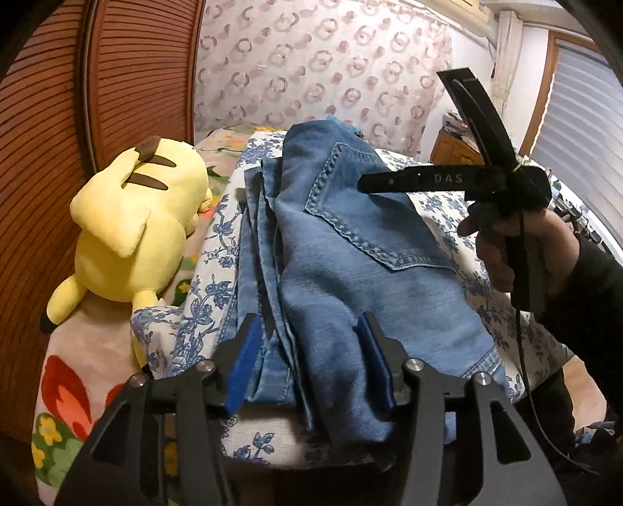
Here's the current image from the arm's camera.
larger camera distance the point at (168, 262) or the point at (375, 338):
the point at (168, 262)
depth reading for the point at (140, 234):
11.9 inches
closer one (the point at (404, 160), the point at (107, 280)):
the point at (107, 280)
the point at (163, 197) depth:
15.6 inches
